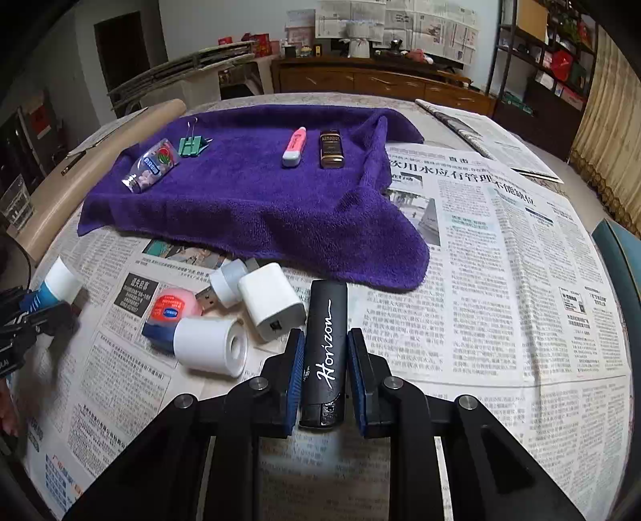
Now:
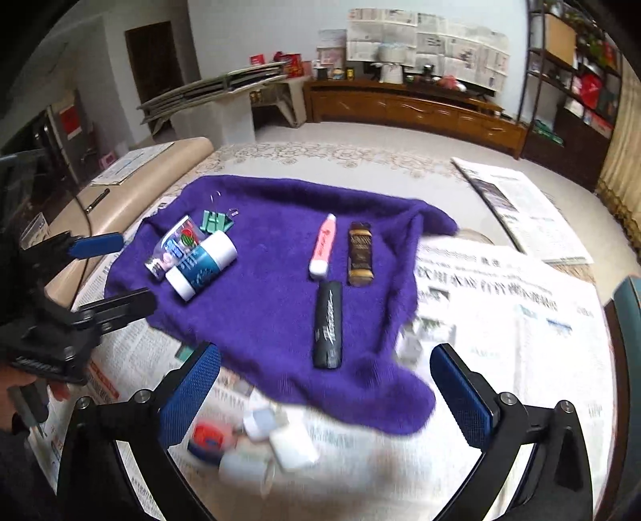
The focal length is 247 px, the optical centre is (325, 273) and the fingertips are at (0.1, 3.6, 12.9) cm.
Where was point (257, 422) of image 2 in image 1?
[226, 276]
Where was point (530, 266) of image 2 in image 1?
[499, 167]
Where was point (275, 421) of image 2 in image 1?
[246, 271]
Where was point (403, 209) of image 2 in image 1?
[368, 115]
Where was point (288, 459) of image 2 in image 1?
[261, 303]
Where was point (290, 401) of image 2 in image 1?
[265, 257]
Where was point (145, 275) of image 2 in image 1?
[121, 192]
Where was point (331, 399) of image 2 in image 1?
[310, 232]
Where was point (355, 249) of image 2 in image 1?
[326, 143]
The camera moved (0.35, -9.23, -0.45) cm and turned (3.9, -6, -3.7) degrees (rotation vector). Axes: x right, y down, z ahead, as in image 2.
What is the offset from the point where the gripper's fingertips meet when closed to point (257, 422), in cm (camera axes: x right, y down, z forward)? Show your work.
Same point in image 1: (226, 276)
Lens distortion: too large to triangulate
Depth by eye ~ 13.7 cm
Right of the camera ~ -4.4 cm
Down from the camera ~ 9.8 cm
Offset = (right, down, depth) - fingertips = (-4.4, 9.8, 13.7) - (0.1, 3.6, 12.9) = (-4.5, 6.2, 0.8) cm
If I closed now, would that point be between the fingertips? no
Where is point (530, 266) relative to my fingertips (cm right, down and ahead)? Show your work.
Same point in image 1: (499, 167)
Lens distortion: too large to triangulate
Depth by eye ~ 21.7 cm
Right of the camera ~ 24.2 cm
Down from the camera ~ -0.9 cm
Offset = (right, down, depth) - fingertips = (24.2, -0.9, 21.7) - (0.1, 3.6, 12.9) = (24.1, -4.5, 8.8) cm
If I closed now, would that point be between the fingertips? no
